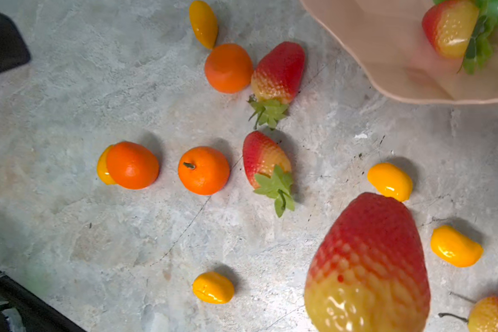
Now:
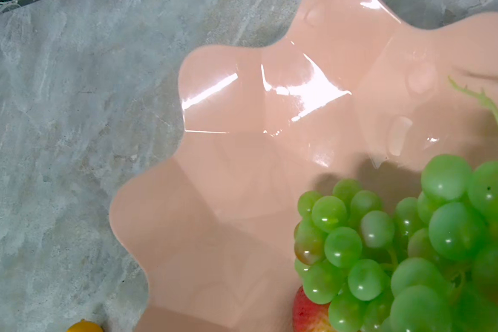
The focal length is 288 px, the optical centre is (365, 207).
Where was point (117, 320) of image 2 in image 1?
[231, 16]
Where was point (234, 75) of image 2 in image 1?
out of view
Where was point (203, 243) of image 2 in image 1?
out of view
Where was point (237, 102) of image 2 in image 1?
out of view
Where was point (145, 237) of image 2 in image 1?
out of view
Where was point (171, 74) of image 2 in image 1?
out of view
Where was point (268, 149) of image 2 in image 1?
out of view
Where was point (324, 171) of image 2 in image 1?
out of view
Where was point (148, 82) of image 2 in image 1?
out of view
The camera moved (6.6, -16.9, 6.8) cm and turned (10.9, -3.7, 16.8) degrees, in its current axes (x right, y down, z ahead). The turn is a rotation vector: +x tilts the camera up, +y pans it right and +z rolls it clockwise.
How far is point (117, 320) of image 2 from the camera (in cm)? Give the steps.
Match in image 1: (231, 16)
Lens distortion: small, but non-square pixels can throw off triangulation
Estimated depth: about 25.1 cm
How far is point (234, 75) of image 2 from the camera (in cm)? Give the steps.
Match in image 1: out of view, so can't triangulate
Estimated depth: about 18.9 cm
